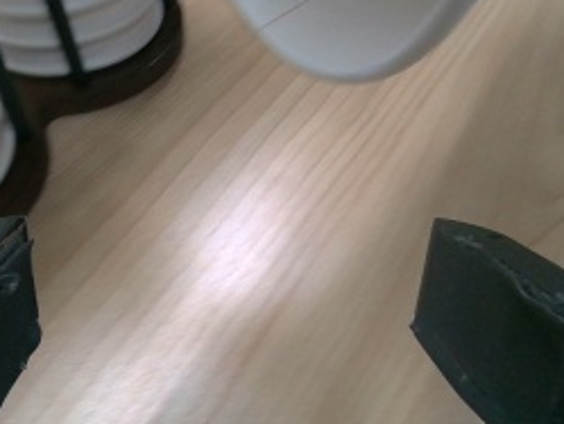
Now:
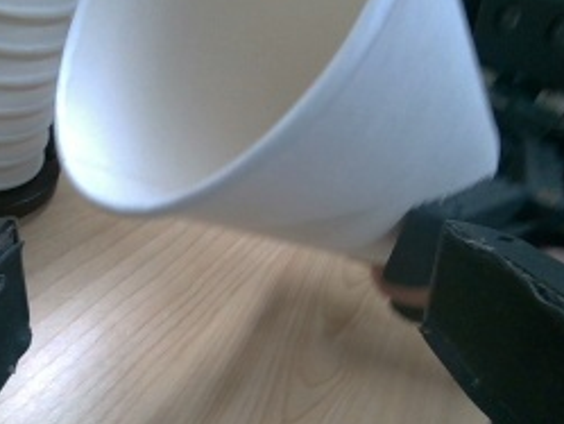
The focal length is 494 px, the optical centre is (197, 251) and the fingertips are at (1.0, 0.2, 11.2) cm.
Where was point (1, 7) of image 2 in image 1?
out of view
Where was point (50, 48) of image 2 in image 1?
out of view
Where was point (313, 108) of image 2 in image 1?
out of view
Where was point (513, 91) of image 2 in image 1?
out of view
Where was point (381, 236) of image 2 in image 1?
out of view
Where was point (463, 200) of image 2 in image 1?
out of view
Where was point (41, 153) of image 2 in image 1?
[156, 0]
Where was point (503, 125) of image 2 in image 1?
out of view
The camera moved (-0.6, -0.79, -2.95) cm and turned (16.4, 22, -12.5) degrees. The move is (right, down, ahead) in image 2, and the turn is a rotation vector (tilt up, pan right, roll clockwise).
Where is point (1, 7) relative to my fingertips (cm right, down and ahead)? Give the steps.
In image 1: out of view, so can't triangulate
Estimated depth ≈ 18.0 cm
Right of the camera = (x − centre x) × depth / focal length = (1 − 197) × 18.0 / 494 = -7.1 cm
Down from the camera = (y − centre y) × depth / focal length = (7 − 251) × 18.0 / 494 = -8.9 cm
Offset = (right, down, depth) − fingertips = (-7.1, -8.9, 18.0) − (1.0, 0.2, 11.2) = (-8.1, -9.1, 6.8) cm
If I closed now, would that point be between the fingertips? no
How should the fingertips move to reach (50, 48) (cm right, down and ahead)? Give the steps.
In image 1: out of view, so can't triangulate
Estimated depth ≈ 20.8 cm
Right of the camera = (x − centre x) × depth / focal length = (50 − 197) × 20.8 / 494 = -6.2 cm
Down from the camera = (y − centre y) × depth / focal length = (48 − 251) × 20.8 / 494 = -8.5 cm
Offset = (right, down, depth) − fingertips = (-6.2, -8.5, 20.8) − (1.0, 0.2, 11.2) = (-7.2, -8.7, 9.6) cm
If I closed now, would that point be between the fingertips? no
